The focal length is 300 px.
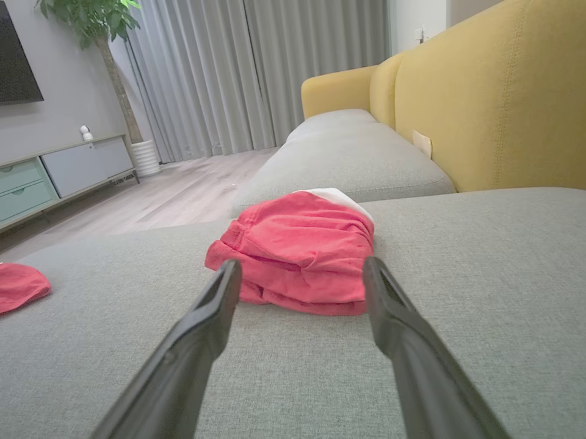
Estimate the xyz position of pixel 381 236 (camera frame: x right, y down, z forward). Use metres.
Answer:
(0.107, 0.020, 0.359)

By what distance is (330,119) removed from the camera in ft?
6.930

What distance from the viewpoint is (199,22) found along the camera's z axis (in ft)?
11.711

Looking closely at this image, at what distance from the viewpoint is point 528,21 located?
50.0 cm

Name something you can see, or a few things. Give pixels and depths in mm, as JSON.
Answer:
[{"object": "low cabinet", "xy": [16, 177], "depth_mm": 1959}]

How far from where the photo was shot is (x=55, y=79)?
9.079ft

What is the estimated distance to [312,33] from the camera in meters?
3.482

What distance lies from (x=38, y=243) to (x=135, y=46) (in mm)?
2924

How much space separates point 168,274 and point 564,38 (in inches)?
27.80

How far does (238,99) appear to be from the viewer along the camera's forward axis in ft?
12.581

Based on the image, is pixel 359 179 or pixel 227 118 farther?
pixel 227 118

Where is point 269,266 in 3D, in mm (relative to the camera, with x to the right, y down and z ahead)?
(-21, 41, 260)

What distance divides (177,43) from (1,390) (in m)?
4.246

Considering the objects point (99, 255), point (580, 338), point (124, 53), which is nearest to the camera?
point (580, 338)

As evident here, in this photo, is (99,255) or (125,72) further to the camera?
(125,72)

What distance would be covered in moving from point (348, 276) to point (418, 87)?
1.067 meters

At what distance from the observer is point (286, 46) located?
3.562 metres

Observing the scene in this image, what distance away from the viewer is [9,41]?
2261 millimetres
